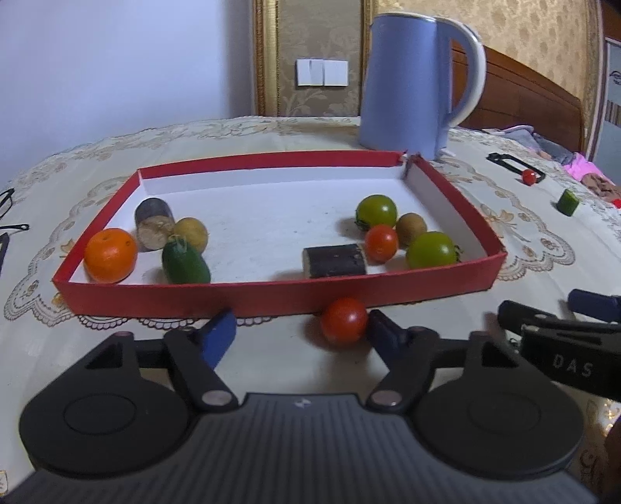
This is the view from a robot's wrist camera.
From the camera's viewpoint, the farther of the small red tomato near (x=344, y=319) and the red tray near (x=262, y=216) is the red tray.
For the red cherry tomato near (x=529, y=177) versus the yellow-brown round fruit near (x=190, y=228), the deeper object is the red cherry tomato.
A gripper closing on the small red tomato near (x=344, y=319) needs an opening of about 0.025 m.
